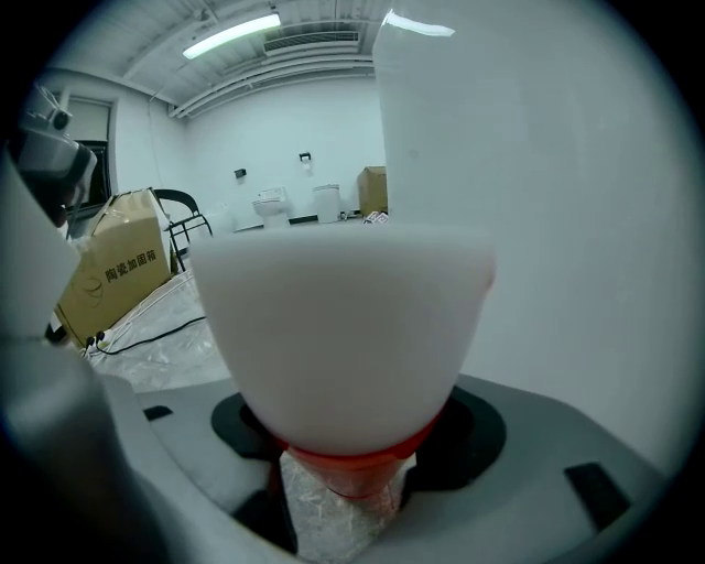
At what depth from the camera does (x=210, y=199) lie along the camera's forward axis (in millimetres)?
2280

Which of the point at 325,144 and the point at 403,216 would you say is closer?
the point at 403,216

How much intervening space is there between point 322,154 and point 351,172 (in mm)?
564

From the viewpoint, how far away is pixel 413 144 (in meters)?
0.179

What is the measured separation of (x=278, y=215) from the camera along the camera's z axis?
2.111 m

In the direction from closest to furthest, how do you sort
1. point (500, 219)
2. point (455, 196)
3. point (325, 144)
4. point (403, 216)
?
point (500, 219) → point (455, 196) → point (403, 216) → point (325, 144)

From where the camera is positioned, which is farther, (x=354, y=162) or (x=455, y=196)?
(x=354, y=162)

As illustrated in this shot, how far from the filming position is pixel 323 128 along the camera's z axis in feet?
6.791

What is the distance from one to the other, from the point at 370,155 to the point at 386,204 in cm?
114.1

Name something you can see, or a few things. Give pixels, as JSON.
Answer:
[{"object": "bottle", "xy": [344, 331]}]

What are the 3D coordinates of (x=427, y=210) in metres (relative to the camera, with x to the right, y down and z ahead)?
(0.094, -0.091, 0.193)

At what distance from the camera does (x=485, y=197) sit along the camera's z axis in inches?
4.09

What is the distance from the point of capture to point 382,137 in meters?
2.215

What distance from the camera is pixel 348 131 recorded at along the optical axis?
213.5 centimetres

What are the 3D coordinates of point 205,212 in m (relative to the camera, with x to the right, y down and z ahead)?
(-2.781, -1.313, 2.355)

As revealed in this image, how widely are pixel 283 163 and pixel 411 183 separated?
2972 mm

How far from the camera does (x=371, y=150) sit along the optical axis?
2308 millimetres

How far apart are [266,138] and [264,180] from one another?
0.714 m
